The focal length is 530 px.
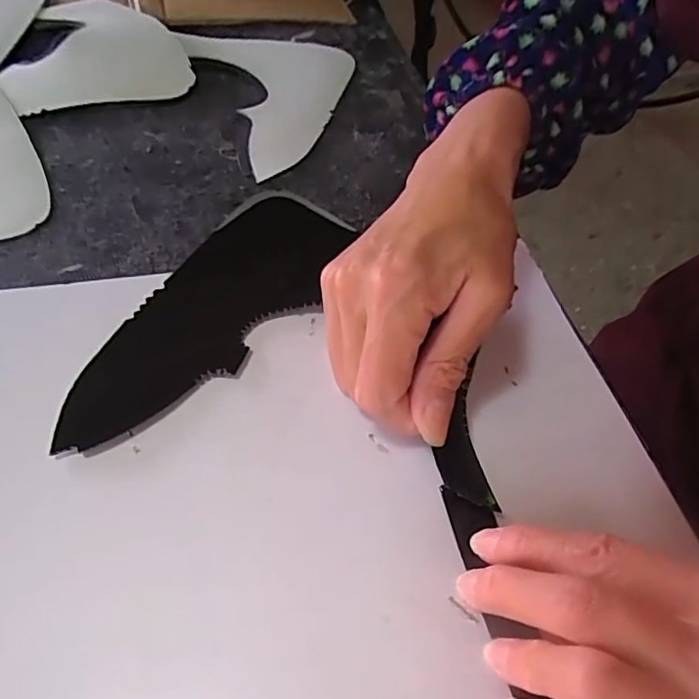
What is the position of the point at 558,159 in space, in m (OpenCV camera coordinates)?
(0.111, -0.098, 0.297)

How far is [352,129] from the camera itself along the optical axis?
401 mm

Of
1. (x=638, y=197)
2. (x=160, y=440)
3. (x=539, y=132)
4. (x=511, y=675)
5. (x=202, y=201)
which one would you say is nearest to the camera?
(x=511, y=675)

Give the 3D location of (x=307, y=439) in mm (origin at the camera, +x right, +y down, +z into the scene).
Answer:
(-18, 40, 230)

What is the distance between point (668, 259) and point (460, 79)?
4.905 feet

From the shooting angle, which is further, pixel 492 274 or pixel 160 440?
pixel 160 440

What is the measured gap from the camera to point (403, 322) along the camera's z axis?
0.637 ft

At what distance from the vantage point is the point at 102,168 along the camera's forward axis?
0.355 metres

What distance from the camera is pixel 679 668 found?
4.87 inches

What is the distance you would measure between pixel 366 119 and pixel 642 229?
144.6 centimetres

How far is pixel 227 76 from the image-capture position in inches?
17.11

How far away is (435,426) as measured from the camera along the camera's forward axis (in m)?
0.205

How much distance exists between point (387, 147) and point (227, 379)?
22.9 centimetres

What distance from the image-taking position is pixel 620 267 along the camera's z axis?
1.497 m

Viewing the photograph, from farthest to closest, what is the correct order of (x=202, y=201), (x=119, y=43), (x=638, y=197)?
1. (x=638, y=197)
2. (x=119, y=43)
3. (x=202, y=201)

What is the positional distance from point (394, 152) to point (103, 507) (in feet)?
0.967

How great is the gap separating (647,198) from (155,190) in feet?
5.293

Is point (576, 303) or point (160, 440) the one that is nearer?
point (160, 440)

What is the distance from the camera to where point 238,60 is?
0.456 meters

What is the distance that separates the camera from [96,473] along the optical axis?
0.214 m

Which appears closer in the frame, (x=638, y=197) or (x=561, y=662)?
(x=561, y=662)

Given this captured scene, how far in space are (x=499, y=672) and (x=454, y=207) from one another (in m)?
0.168

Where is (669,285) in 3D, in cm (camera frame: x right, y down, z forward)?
(25.3, -4.8, 42.9)
